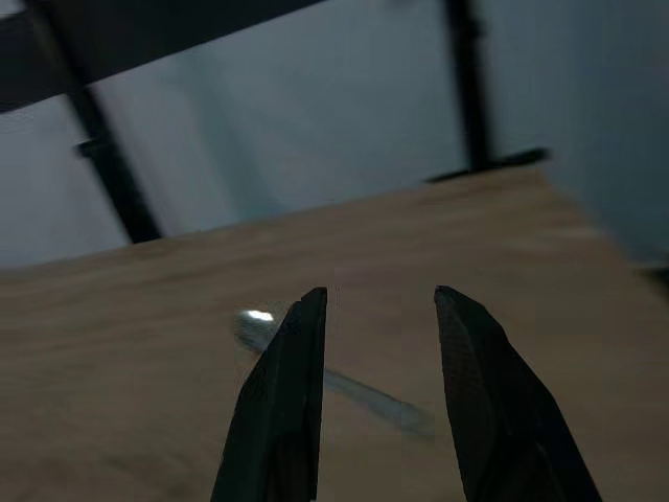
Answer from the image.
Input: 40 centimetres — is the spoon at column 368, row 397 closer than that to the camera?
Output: yes
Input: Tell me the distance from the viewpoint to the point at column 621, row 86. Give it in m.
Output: Depth: 0.818 metres.
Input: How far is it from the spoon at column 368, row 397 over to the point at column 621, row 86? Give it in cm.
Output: Approximately 88.7 centimetres.
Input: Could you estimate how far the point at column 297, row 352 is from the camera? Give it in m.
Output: Its depth is about 0.076 metres.
